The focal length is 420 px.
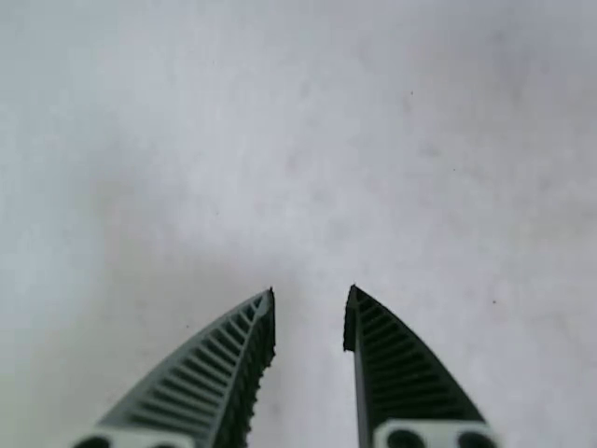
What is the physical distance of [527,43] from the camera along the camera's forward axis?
15.8 cm

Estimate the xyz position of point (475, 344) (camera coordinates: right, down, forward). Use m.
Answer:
(0.063, 0.043, 0.145)

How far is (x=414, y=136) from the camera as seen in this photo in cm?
15.9

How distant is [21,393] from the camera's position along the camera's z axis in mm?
166

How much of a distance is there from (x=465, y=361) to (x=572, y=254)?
2.03 inches

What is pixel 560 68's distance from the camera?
154mm

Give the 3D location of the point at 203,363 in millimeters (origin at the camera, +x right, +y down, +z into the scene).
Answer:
(-19, 33, 97)

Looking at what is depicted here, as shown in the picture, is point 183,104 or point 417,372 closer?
point 417,372

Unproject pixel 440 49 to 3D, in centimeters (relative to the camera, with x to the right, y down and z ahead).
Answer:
(5.8, -6.5, 16.3)

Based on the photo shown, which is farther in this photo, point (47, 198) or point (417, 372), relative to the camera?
point (47, 198)

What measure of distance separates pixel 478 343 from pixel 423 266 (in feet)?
0.102

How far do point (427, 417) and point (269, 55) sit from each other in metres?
0.143

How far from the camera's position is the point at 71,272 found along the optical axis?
17.0 cm

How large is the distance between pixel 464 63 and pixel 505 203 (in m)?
0.055

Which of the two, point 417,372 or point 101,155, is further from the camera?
point 101,155

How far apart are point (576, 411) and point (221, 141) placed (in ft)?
0.513

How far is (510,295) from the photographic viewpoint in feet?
0.479

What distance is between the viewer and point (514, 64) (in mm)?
157

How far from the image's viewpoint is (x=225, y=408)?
0.085m

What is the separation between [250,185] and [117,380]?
89 millimetres

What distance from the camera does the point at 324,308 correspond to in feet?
0.503
